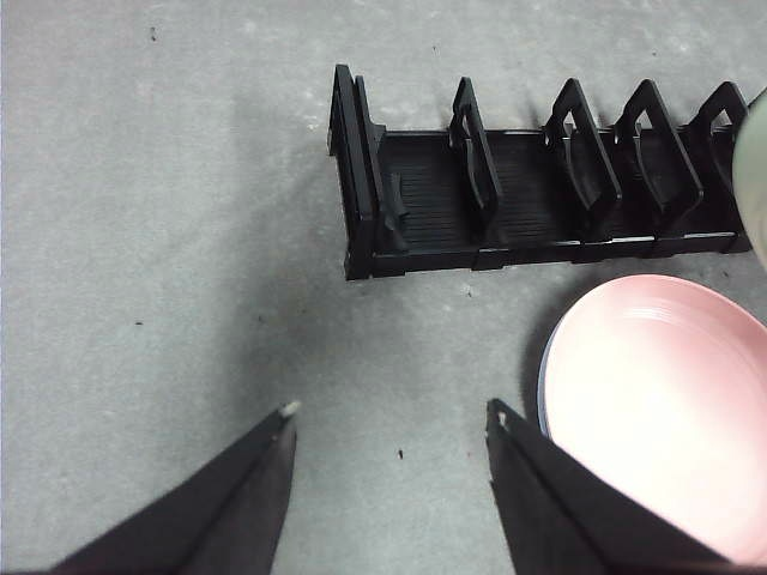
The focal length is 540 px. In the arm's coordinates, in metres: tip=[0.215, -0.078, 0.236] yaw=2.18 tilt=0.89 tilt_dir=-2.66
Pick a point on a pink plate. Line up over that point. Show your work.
Pink plate: at (660, 406)
Spot straight below the gripper: (334, 528)
Offset right in the image ≈ 0.215 m
Offset up in the image ≈ 0.079 m
Image right, in the arm's axes = (cos(yaw), sin(yaw)) = (cos(2.18), sin(2.18)) = (-0.572, 0.820)
Image up, in the arm's axes = (-sin(yaw), cos(yaw)) = (-0.820, -0.572)
Move = offset right × image right + offset up × image up = 0.215 × (-0.572, 0.820) + 0.079 × (-0.820, -0.572) = (-0.188, 0.131) m
Goal = tip + move = (0.215, -0.078) + (-0.188, 0.131) = (0.027, 0.053) m
Length of the move = √((-0.188)² + 0.131²) = 0.229 m
Lined up before the move (within 0.02 m)? 0.229 ≥ 0.02, so no
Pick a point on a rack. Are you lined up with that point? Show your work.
Rack: at (526, 181)
Spot straight below the gripper: (334, 528)
Offset right in the image ≈ 0.134 m
Offset up in the image ≈ 0.248 m
Image right, in the arm's axes = (cos(yaw), sin(yaw)) = (cos(2.18), sin(2.18)) = (-0.572, 0.820)
Image up, in the arm's axes = (-sin(yaw), cos(yaw)) = (-0.820, -0.572)
Move = offset right × image right + offset up × image up = 0.134 × (-0.572, 0.820) + 0.248 × (-0.820, -0.572) = (-0.280, -0.032) m
Goal = tip + move = (0.215, -0.078) + (-0.280, -0.032) = (-0.065, -0.110) m
Length of the move = √((-0.280)² + (-0.032)²) = 0.282 m
Lined up (within 0.02 m)? 0.282 ≥ 0.02, so no
